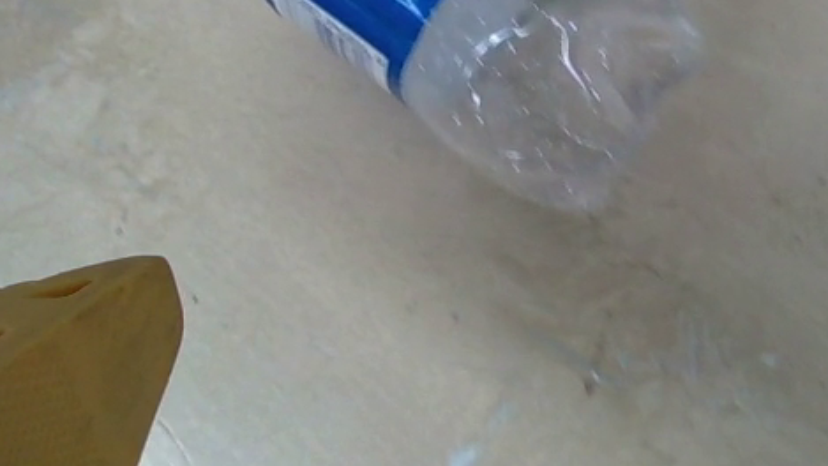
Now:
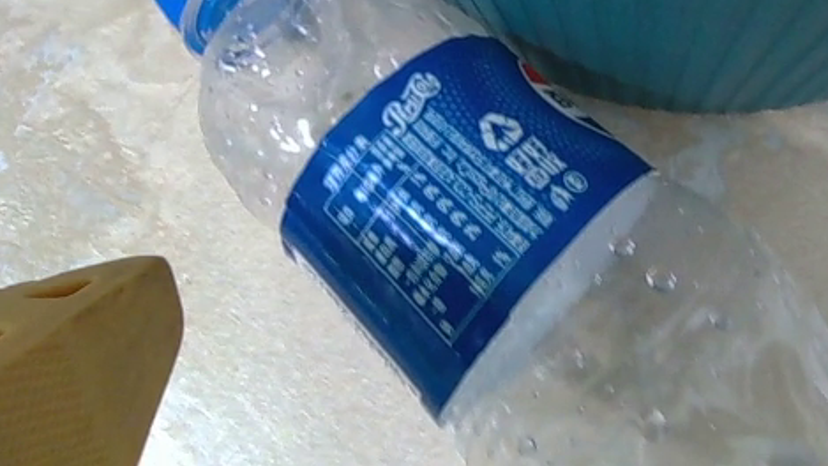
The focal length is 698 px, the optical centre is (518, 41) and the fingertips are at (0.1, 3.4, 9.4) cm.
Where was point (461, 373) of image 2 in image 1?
[418, 29]
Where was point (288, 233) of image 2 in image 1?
out of view
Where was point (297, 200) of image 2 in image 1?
out of view
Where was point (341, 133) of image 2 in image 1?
out of view
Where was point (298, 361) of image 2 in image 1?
[264, 119]
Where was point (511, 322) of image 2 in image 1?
out of view
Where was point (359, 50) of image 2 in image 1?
out of view
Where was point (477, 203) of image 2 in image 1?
out of view
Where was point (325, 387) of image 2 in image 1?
[291, 139]
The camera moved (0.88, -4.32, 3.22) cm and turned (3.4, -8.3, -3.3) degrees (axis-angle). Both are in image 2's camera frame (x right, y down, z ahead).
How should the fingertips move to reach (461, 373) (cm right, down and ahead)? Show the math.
Same point in image 1: (418, 29)
Lens distortion: small
Without the rotation = (418, 29) rotated by (-3.4, 8.3, 3.3) degrees = (519, 68)
Shift in y = 68 − 373 = -305 px
Pixels from centre = 68 − 41 = 27 px
Depth = (focal length × move down − pixels from centre × move ahead) ÷ shift = (698 × (-4.32) − 27 × 3.22) ÷ (-305) = (-3015.36 − 86.94) ÷ (-305) = -3102.3 ÷ (-305) = 10.2 cm
Right of the camera = (x − centre x) × depth ÷ focal length = (461 − 518) × 10.2 ÷ 698 = -0.8 cm
Down from the camera = (y − centre y) × depth ÷ focal length = (373 − 41) × 10.2 ÷ 698 = 4.9 cm
Offset = (right, down, depth) − fingertips = (-0.8, 4.9, 10.2) − (0.1, 3.4, 9.4) = (-0.9, 1.5, 0.8) cm
Is that point where the fingertips would close? maybe
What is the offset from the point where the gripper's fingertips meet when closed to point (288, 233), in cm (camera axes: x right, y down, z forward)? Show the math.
Same point in image 1: out of view, so can't triangulate
Depth ≈ 11.8 cm
Right of the camera = (x − centre x) × depth ÷ focal length = (288 − 518) × 11.8 ÷ 698 = -3.9 cm
Down from the camera = (y − centre y) × depth ÷ focal length = (233 − 41) × 11.8 ÷ 698 = 3.2 cm
Offset = (right, down, depth) − fingertips = (-3.9, 3.2, 11.8) − (0.1, 3.4, 9.4) = (-4.0, -0.2, 2.4) cm
Is that point where the fingertips would close? no
